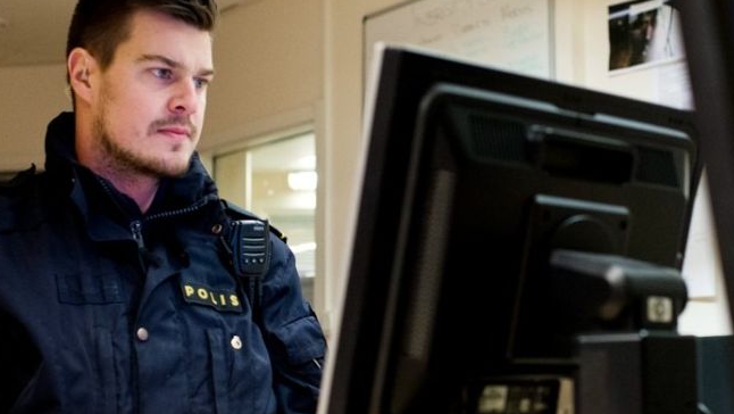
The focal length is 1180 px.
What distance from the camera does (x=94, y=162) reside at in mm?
2037

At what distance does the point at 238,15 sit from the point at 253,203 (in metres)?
0.89

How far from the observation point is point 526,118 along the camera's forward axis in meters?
1.02

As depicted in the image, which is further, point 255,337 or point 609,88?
point 609,88

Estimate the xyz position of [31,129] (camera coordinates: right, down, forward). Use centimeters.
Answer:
(-185, -43, 663)

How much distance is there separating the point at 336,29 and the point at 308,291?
1.15 metres

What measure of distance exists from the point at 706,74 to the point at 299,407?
1.25m

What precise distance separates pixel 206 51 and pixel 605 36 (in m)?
2.00

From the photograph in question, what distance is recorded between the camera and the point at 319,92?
16.5 feet

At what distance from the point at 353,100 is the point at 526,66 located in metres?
1.02

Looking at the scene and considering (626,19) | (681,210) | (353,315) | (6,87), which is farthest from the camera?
(6,87)

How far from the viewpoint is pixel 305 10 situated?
5198 mm

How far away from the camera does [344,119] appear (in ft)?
16.1

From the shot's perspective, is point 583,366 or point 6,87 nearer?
point 583,366

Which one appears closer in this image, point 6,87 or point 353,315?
point 353,315

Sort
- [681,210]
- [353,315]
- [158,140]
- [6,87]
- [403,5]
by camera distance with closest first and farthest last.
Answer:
[353,315] → [681,210] → [158,140] → [403,5] → [6,87]

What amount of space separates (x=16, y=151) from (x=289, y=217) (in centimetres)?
198

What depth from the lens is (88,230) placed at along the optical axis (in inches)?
67.2

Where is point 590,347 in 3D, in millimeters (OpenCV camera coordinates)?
(181, 113, 942)

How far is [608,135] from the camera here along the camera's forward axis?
3.52 ft

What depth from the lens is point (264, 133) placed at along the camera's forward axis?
213 inches

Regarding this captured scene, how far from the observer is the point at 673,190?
1137 millimetres

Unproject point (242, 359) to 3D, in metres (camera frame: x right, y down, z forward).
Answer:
(-0.19, 0.23, 1.77)
